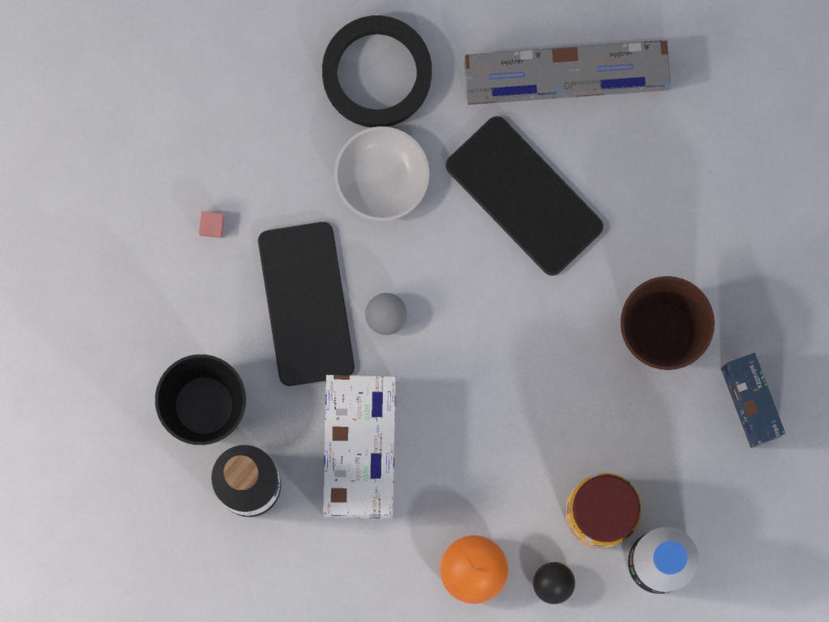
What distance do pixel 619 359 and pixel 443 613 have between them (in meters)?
0.29

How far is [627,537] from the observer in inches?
136.28

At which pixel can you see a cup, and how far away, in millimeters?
[200, 399], 3554 millimeters

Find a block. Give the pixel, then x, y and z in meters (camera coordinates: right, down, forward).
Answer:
(211, 224), at (-0.192, -0.082, 3.553)

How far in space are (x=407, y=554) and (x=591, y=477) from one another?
0.20 m

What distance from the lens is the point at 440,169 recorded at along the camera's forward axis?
3.58 m

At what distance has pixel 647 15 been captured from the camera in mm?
3598

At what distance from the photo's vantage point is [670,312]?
3.57 metres

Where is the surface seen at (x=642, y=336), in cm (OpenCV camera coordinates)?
(21.6, 2.4, 356.4)

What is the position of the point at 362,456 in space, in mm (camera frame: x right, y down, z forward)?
(-48, 134, 3478)

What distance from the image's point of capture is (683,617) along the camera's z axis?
354.3 cm

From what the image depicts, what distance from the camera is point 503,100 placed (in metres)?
3.57

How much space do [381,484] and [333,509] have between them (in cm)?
5.0

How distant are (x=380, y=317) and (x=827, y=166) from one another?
1.486 ft

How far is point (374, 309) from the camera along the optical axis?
353.1 cm

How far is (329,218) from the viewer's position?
3.58 metres
